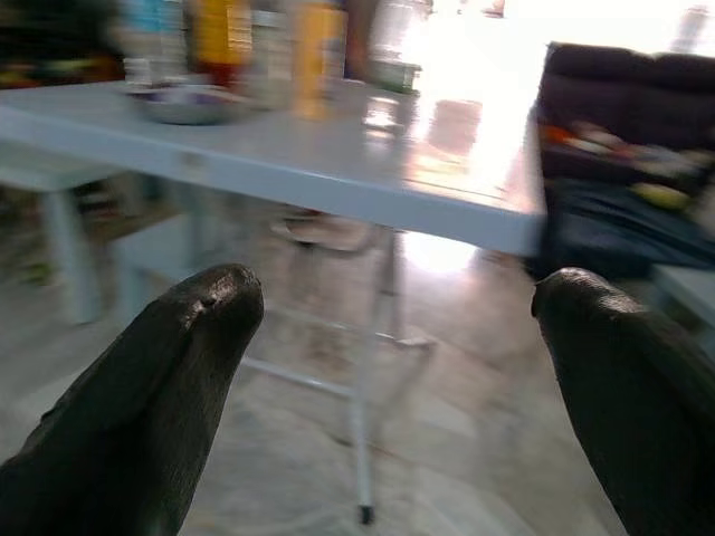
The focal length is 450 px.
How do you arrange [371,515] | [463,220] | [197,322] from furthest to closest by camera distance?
[371,515] > [463,220] > [197,322]

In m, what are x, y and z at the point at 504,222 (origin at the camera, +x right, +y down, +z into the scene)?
(0.142, -0.038, 0.439)

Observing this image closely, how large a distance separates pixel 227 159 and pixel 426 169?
0.22 m

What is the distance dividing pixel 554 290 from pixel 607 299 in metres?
0.01

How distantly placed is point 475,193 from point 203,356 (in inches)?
16.84

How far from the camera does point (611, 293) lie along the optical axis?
8.3cm

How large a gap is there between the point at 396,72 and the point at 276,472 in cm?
79.8

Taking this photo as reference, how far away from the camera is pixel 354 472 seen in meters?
0.96

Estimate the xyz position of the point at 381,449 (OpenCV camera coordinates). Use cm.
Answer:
(5.4, 41.9, 101.5)

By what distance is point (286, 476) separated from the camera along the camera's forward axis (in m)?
0.93

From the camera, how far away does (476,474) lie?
0.98m

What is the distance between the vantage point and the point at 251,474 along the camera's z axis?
0.93m

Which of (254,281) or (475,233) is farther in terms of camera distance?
(475,233)

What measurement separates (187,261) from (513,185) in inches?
33.13

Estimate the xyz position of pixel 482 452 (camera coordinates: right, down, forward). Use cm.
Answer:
(28.4, 43.3, 103.0)

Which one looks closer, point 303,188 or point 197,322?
point 197,322

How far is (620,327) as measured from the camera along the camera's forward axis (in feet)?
0.24

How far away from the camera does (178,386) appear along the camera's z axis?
0.06m

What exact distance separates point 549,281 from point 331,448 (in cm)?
99.1

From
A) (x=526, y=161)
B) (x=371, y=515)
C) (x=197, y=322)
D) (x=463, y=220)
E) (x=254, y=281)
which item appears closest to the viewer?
(x=197, y=322)

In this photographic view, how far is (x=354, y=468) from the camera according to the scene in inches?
38.01

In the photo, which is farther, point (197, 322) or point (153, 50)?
point (153, 50)

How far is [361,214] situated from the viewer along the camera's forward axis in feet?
1.56
